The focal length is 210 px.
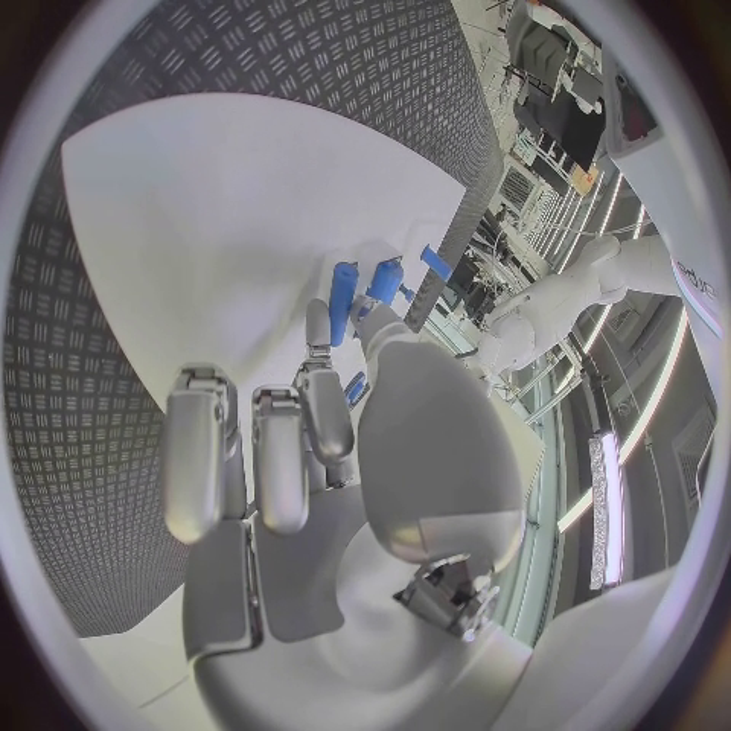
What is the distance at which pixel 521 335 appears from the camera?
0.30 metres

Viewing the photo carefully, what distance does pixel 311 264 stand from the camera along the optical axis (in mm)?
117

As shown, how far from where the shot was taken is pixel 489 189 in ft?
1.20

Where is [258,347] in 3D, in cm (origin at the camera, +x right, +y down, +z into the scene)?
(-6.4, -0.8, 12.1)

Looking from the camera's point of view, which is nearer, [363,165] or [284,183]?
[284,183]

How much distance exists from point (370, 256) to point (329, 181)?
0.244 ft

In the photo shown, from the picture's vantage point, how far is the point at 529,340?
297 millimetres

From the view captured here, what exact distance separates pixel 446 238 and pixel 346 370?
259 millimetres

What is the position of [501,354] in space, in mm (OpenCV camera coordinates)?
(269, -15, 331)

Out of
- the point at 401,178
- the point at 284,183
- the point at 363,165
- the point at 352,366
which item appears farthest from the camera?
the point at 352,366

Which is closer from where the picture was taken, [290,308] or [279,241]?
[279,241]

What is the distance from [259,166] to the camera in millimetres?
61

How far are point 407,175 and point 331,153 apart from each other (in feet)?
0.27

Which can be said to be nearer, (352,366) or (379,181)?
(379,181)

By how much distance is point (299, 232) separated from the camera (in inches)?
3.79

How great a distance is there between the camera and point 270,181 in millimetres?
69

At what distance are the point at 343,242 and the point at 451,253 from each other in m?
0.39

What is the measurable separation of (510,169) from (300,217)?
2593mm

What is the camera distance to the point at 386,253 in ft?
0.58

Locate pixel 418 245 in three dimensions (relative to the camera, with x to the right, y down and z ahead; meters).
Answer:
(0.070, -0.113, 0.223)

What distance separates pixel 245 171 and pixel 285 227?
0.03 meters

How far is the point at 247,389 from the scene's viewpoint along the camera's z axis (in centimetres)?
13.5

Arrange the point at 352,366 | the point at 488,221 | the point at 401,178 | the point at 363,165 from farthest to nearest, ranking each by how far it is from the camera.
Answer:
the point at 488,221
the point at 352,366
the point at 401,178
the point at 363,165
